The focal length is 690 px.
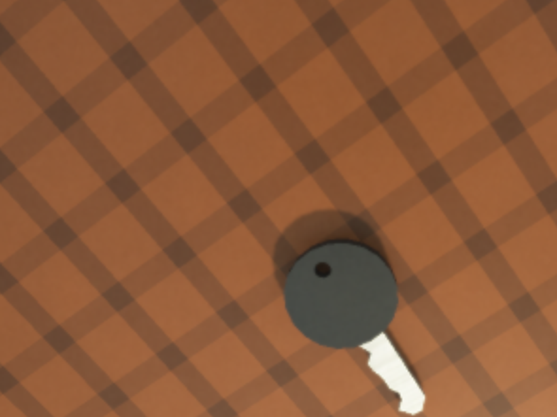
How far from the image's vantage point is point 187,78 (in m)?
0.159

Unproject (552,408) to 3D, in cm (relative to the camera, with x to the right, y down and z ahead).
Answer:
(7.1, 5.2, 16.8)

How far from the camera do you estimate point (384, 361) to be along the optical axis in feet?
0.548

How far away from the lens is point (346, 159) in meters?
0.158

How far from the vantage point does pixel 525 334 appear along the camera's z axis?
0.163 metres

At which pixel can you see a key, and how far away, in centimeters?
(352, 308), 16.4 centimeters

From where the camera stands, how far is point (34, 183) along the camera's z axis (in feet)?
0.559

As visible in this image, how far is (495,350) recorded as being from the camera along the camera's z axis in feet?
0.543

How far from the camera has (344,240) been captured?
0.531ft

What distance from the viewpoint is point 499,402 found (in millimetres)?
169
